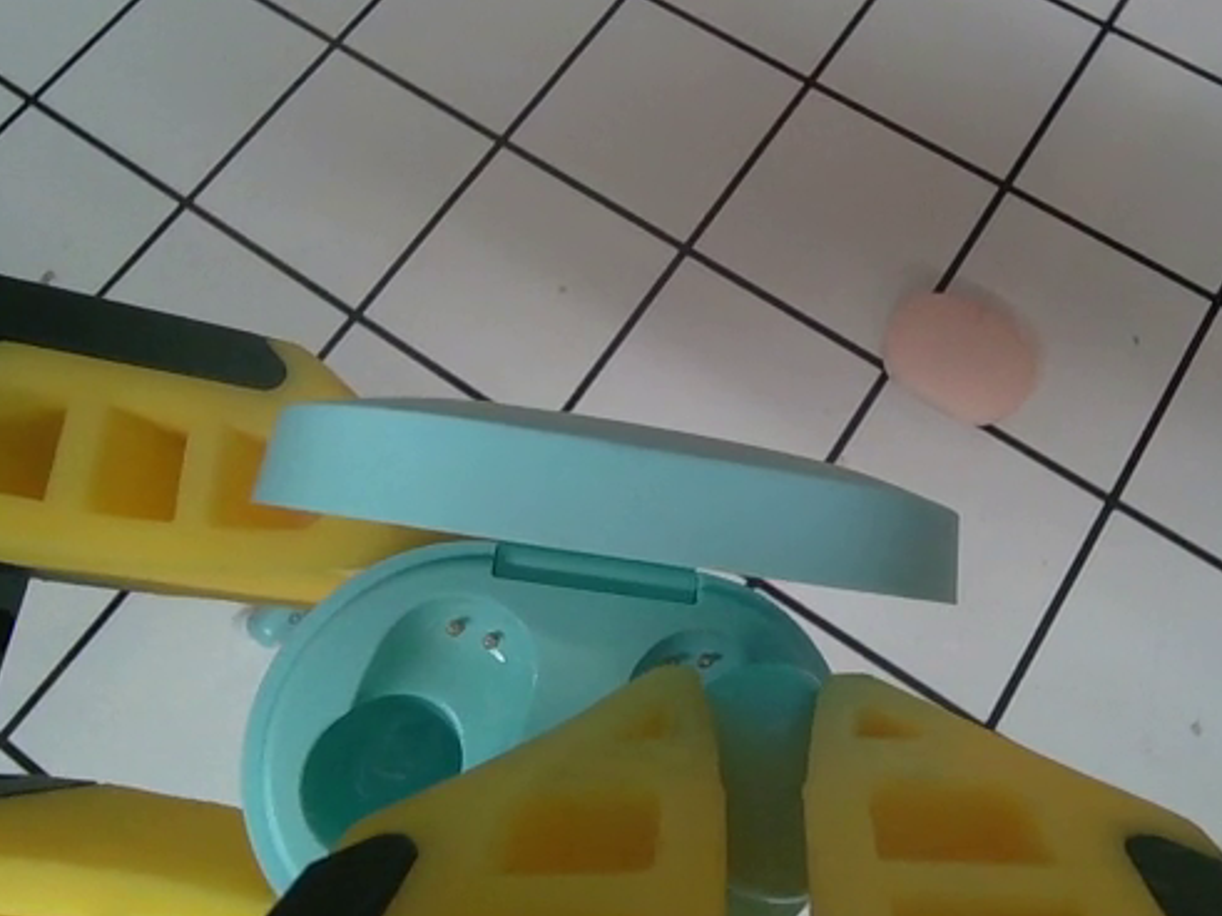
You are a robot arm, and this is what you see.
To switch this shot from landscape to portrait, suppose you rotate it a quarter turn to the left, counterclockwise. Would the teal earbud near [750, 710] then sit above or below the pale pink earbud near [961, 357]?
Below.
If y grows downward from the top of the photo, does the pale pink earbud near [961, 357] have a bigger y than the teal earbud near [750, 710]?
No.
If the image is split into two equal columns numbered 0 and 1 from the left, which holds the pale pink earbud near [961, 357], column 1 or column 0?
Column 1.
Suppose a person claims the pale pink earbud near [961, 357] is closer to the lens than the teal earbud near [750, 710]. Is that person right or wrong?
Wrong.
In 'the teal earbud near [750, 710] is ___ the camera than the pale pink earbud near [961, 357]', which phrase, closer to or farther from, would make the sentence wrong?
Farther from.
